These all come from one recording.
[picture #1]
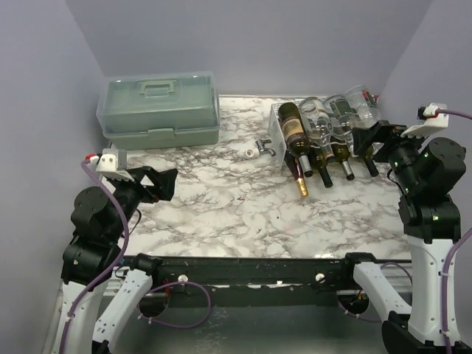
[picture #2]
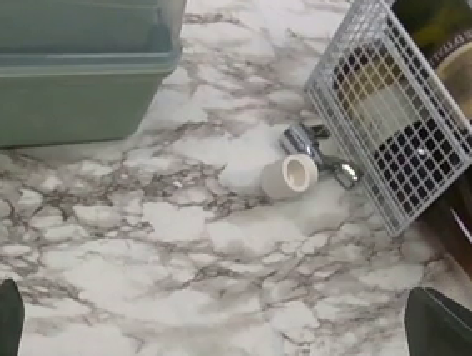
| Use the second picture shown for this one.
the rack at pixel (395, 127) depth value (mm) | 641 |
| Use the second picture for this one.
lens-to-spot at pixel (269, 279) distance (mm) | 570 |
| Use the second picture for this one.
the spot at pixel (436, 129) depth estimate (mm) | 585 |
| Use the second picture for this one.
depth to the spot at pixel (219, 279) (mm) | 554 |
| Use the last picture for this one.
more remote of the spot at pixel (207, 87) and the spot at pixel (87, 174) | spot at pixel (207, 87) |
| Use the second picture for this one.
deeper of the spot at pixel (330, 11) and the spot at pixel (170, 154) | spot at pixel (330, 11) |
